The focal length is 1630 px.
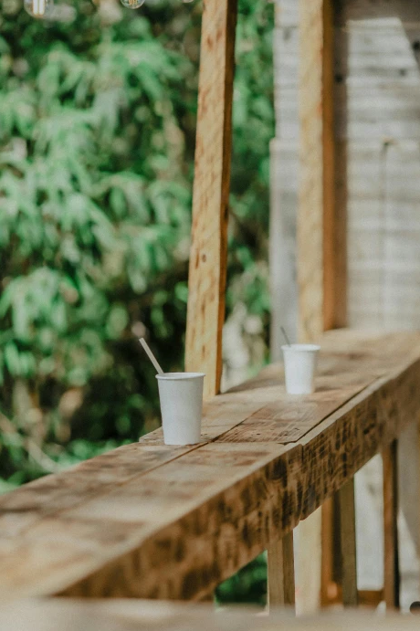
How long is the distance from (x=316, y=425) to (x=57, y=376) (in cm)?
531

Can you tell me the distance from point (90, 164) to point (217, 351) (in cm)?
388

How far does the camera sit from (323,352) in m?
5.44

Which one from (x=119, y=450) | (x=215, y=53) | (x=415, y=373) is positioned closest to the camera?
(x=119, y=450)

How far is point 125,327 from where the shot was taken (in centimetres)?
858

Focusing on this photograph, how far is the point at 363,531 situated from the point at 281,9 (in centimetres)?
214

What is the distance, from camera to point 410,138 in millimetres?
6549

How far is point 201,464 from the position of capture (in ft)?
9.21

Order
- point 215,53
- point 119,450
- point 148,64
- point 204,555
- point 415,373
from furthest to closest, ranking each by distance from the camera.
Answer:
point 148,64 > point 415,373 > point 215,53 > point 119,450 > point 204,555

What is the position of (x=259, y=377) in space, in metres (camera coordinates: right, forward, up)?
(0.14, 4.67, -0.18)

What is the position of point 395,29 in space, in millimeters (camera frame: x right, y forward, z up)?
(746, 6550, 1147)

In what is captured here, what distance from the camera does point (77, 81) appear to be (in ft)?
26.7

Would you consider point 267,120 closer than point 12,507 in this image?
No

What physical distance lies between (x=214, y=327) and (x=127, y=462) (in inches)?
57.5

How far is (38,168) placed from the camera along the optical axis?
307 inches

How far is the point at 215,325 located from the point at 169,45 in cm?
465

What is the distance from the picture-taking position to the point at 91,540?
6.67 feet

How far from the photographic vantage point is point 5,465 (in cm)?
888

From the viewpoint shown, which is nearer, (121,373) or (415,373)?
(415,373)

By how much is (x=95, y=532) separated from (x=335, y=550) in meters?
4.53

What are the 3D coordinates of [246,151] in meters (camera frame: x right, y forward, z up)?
(0.19, 8.51, 0.86)

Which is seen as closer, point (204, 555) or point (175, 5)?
point (204, 555)

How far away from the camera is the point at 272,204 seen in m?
6.77
